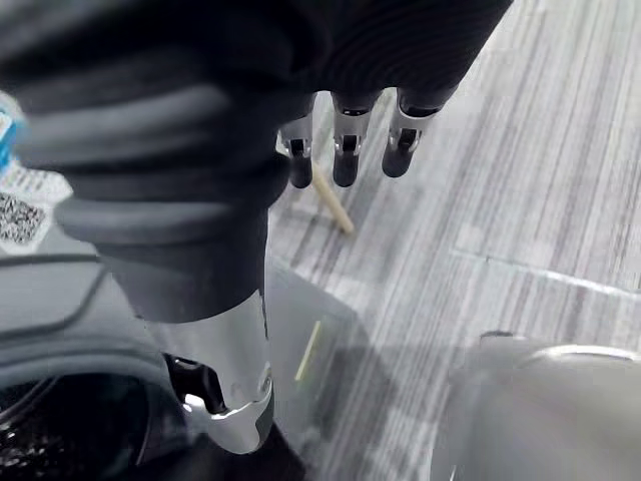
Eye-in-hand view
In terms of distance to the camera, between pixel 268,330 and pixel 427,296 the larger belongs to pixel 427,296.
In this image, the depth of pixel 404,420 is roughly 50.1 centimetres.
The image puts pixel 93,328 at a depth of 19.3 centimetres.
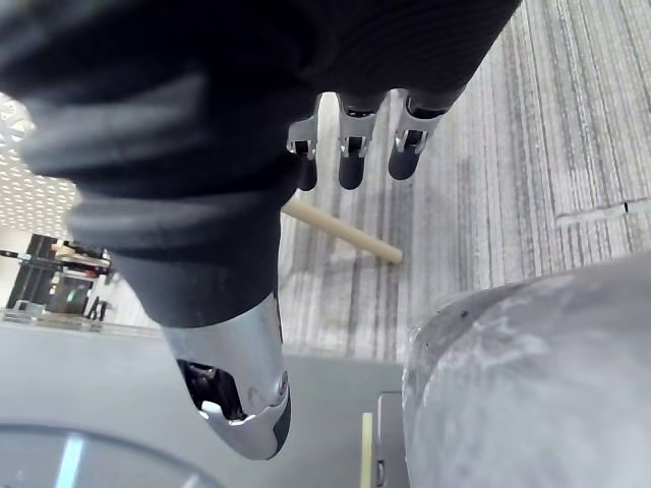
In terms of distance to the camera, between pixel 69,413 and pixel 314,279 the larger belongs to pixel 314,279.
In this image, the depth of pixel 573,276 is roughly 11.0 centimetres.
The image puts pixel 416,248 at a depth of 47.7 centimetres.
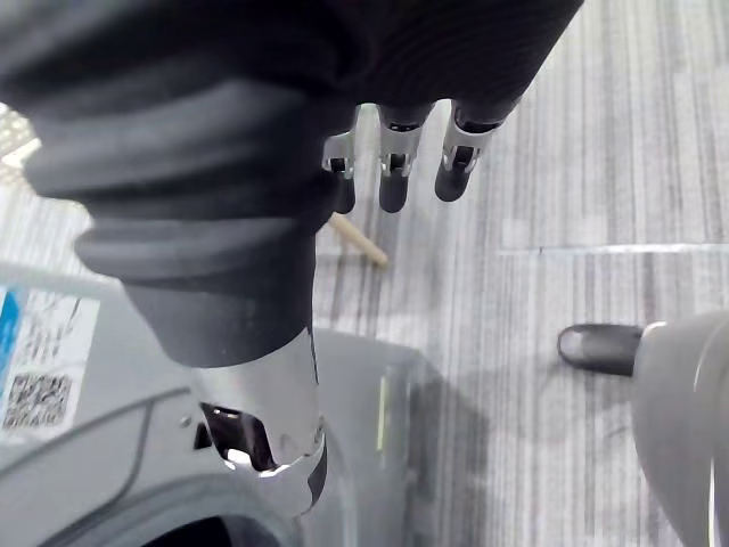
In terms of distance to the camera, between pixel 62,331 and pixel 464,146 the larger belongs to pixel 62,331.
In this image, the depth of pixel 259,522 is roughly 25.2 centimetres.
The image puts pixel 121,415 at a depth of 17.0 centimetres.
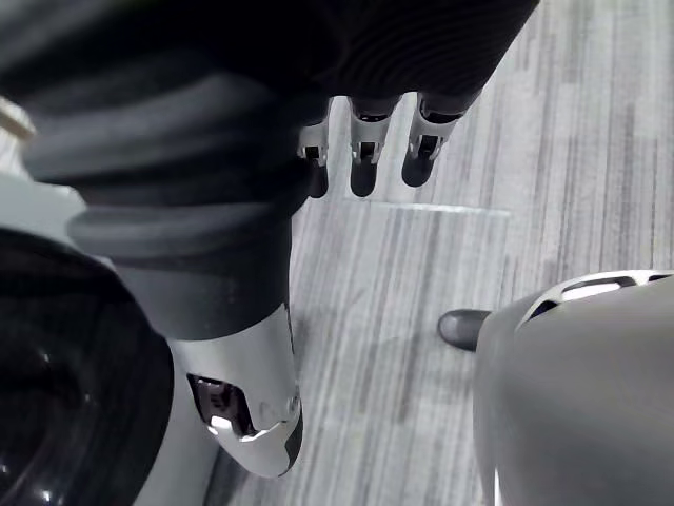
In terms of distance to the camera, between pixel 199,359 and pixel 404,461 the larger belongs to pixel 404,461.
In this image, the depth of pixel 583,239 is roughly 52.1 centimetres.
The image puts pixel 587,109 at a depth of 56.5 centimetres.
